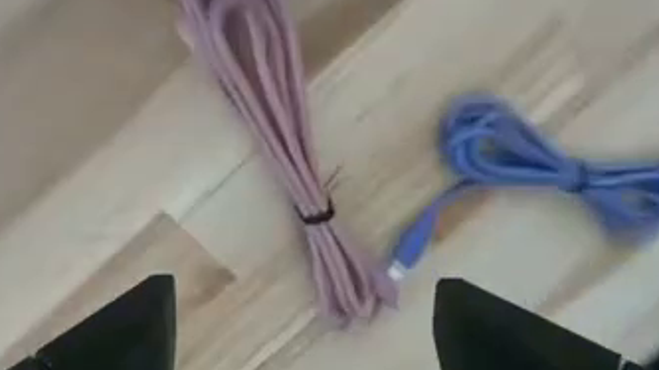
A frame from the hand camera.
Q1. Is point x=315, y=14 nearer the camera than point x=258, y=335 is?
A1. yes

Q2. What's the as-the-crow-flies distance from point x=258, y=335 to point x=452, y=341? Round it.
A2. approximately 0.18 meters

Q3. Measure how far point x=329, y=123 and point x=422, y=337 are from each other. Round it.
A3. approximately 0.15 meters

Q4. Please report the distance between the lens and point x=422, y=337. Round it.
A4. approximately 0.33 meters

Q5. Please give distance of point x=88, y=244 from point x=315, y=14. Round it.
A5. approximately 0.11 meters

